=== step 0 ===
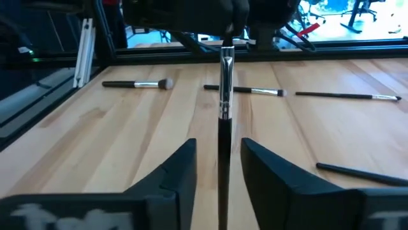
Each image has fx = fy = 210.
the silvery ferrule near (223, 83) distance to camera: 8.4 cm.
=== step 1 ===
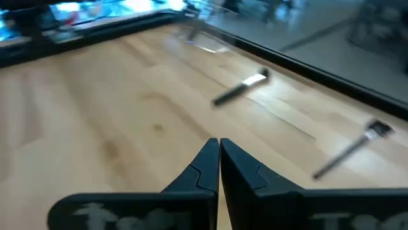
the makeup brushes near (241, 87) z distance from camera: 34.7 cm.
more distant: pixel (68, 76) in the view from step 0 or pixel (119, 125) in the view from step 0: Pixel (68, 76) in the view from step 0.
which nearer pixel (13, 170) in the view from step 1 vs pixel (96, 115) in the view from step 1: Pixel (13, 170) in the view from step 1.
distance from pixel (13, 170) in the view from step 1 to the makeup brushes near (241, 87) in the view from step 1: 32.4 cm.
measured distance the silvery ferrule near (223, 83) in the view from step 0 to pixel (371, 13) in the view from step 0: 496.7 cm.
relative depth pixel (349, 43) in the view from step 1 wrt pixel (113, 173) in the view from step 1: 220.2 cm.
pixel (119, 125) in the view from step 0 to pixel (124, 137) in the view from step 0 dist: 2.9 cm.
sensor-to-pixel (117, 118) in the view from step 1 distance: 30.7 cm.
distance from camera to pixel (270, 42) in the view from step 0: 44.4 cm.
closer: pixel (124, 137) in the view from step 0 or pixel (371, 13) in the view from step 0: Pixel (124, 137) in the view from step 0.
